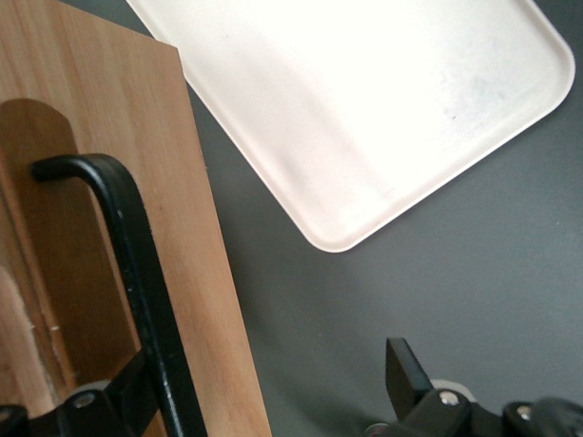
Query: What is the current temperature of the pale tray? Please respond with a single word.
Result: Unknown
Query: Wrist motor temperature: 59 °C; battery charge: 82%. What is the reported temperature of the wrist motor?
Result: The wrist motor temperature is reported as 59 °C.
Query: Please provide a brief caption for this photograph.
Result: Wooden object and pale tray on grey
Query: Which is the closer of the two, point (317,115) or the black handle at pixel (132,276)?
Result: the black handle at pixel (132,276)
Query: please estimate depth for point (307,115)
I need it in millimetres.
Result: 359 millimeters
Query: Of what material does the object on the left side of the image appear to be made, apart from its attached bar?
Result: It appears to be made of wood.
